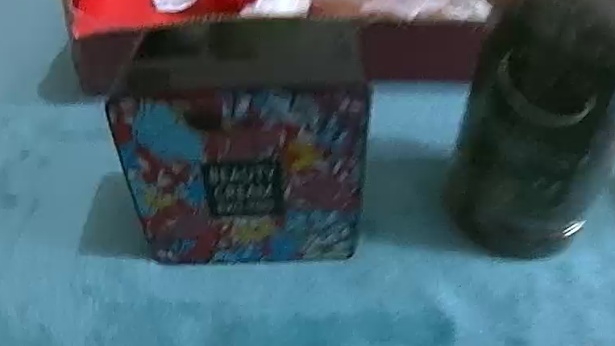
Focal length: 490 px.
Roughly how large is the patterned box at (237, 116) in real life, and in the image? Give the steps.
True size ≈ 7.5 cm
Opposite edges: (236, 21), (241, 262)
Apparent size = √((241 - 236)² + (262 - 21)²) = 241 px
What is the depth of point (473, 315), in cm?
15.1
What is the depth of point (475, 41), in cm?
22.1
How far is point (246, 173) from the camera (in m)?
0.13
